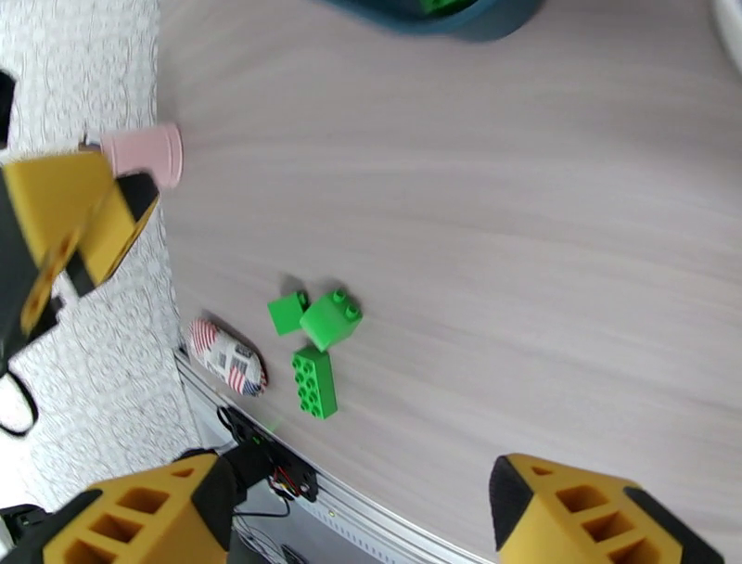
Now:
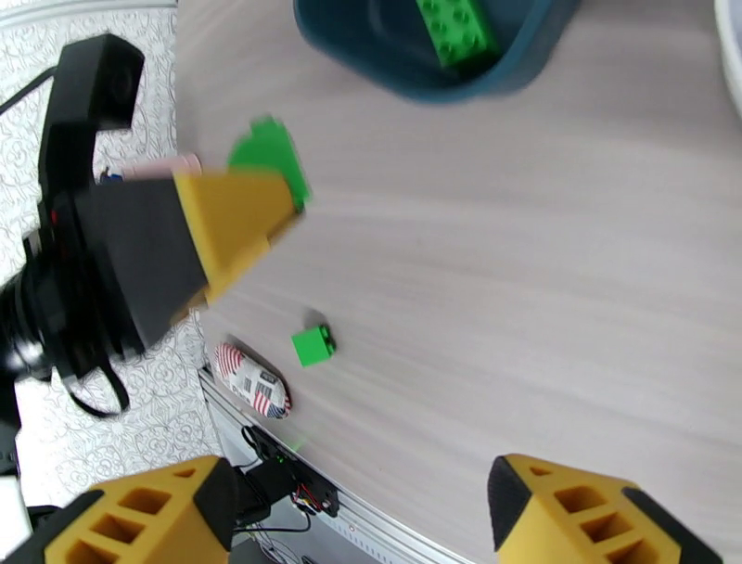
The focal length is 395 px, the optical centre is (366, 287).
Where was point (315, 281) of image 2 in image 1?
[293, 244]
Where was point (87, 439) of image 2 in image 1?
[62, 422]
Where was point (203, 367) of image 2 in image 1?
[179, 348]
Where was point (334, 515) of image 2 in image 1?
[313, 499]
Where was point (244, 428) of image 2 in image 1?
[219, 409]
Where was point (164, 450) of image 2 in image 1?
[140, 434]
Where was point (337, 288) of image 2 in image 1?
[316, 249]
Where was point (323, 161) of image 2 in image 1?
[304, 118]
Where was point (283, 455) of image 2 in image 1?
[259, 436]
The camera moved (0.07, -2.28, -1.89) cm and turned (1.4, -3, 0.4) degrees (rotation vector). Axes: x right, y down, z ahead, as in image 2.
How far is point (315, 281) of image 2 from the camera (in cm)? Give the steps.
In image 1: (293, 244)
Lens distortion: small
Corrected for the turn = (293, 244) rotated by (-1.4, 3, -0.4) degrees = (314, 254)
Parallax in y = 254 − 281 = -27 px
Pixels from centre = 254 − 287 = -33 px
Depth = (focal length × move down − pixels from centre × move ahead) / parallax = (395 × (-2.28) − (-33) × (-1.89)) / (-27) = (-900.6 − 62.37) / (-27) = -962.97 / (-27) = 35.7 cm
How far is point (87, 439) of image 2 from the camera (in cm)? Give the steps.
In image 1: (62, 422)
Lens distortion: too large to triangulate
Estimated depth ≈ 55.2 cm
